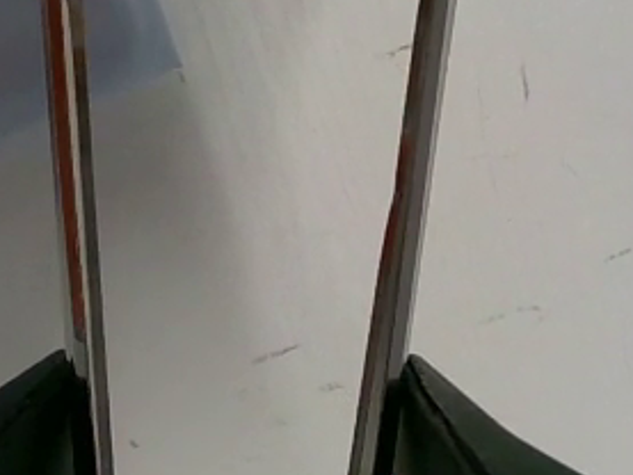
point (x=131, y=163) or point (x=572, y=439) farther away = point (x=572, y=439)
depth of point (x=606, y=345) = 31.9 cm
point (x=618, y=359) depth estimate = 32.5 cm
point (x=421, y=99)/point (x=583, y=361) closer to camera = point (x=421, y=99)
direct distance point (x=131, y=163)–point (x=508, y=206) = 11.6 cm
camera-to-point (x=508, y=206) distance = 27.9 cm
